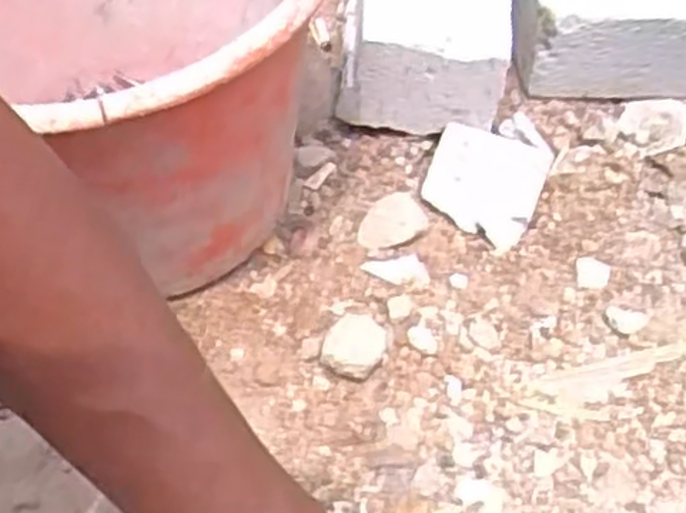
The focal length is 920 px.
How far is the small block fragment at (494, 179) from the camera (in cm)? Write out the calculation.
Edge pixels: (542, 137), (498, 252)
Real size ~ 8.2 cm
Apparent size = sqrt((542 - 498)**2 + (252 - 137)**2) = 123 px
Distance from the camera = focal length * real size / apparent size = 920 * 8.2 / 123 = 61.3 cm
